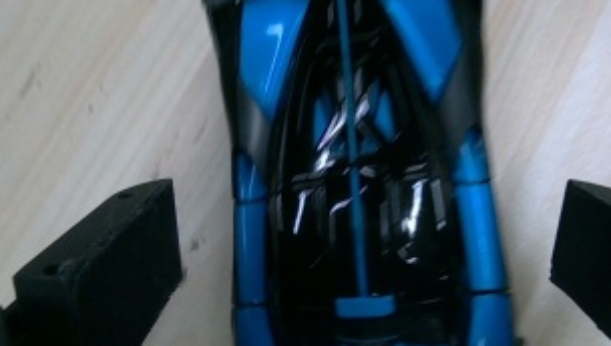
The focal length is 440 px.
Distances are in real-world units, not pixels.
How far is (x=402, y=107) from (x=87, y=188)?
0.10 m

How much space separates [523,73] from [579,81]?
1.6 centimetres

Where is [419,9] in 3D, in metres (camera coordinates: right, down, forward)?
(0.027, -0.040, 0.103)

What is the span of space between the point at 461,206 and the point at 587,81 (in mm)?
61

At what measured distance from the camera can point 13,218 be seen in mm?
146

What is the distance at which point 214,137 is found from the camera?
0.14 metres

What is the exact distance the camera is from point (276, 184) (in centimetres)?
10.6

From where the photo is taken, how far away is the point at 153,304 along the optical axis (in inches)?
3.24

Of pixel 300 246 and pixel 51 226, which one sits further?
pixel 51 226

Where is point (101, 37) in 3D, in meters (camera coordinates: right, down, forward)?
(-0.071, -0.047, 0.153)

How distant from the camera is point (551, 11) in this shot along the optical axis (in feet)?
0.41

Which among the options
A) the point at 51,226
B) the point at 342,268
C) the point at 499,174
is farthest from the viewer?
the point at 51,226

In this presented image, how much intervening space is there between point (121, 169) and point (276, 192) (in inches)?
2.50

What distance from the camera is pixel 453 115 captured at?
101 mm

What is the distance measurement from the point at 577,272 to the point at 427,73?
0.05 meters

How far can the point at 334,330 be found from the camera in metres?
0.10

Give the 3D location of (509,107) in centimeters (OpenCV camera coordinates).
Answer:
(6.0, -1.9, 12.4)

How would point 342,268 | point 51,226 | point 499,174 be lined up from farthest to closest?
point 51,226 → point 499,174 → point 342,268

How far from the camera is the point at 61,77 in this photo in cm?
15.3

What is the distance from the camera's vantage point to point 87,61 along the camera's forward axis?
0.15 metres

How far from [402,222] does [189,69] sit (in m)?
0.09

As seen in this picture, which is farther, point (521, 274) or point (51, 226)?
point (51, 226)

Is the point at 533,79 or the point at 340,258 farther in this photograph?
the point at 533,79
